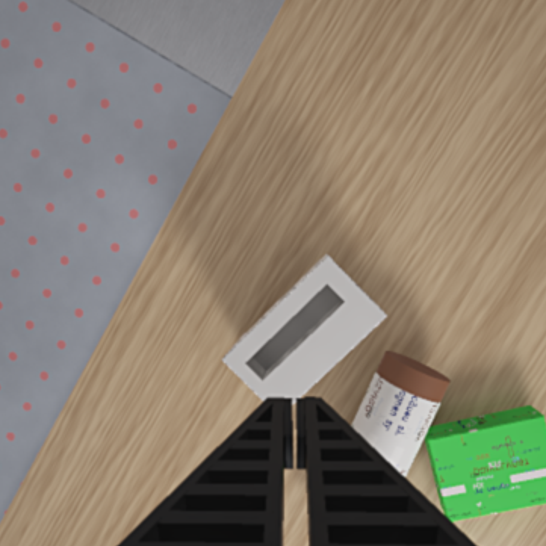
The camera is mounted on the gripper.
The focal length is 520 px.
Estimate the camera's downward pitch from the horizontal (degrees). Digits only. 84
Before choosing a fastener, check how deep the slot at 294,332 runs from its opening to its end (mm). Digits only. 24
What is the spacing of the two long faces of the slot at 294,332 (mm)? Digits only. 15
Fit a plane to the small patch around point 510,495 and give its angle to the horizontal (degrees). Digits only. 0
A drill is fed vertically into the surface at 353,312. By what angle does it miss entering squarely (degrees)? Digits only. 0
